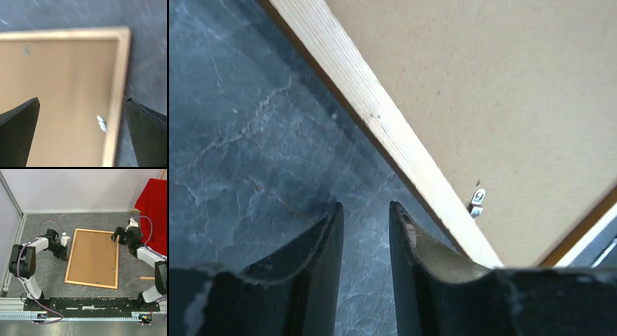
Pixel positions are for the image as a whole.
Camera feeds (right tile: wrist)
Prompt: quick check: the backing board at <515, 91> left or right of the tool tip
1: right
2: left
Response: 1: right

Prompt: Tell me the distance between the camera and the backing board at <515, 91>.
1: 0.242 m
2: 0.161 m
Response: 2: 0.161 m

